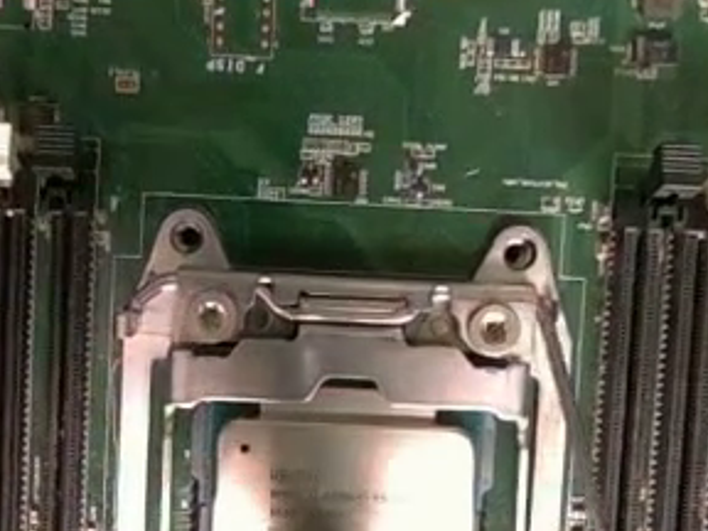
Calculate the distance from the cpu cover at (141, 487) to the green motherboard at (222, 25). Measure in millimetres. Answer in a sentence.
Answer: The estimated distance from the green motherboard at (222, 25) to the cpu cover at (141, 487) is 79 mm.
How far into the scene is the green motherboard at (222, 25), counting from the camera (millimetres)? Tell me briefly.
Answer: The depth of the green motherboard at (222, 25) is 161 mm.
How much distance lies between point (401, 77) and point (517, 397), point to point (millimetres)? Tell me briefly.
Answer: Straight-line distance, point (401, 77) to point (517, 397): 56 mm.
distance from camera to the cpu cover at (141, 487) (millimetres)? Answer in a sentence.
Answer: Along the camera's viewing axis, the cpu cover at (141, 487) is 162 mm out.
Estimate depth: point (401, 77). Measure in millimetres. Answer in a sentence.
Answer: From the viewpoint of this photo, point (401, 77) is 164 mm away.
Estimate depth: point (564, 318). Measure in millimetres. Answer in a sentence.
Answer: From where the picture was taken, point (564, 318) is about 168 mm away.
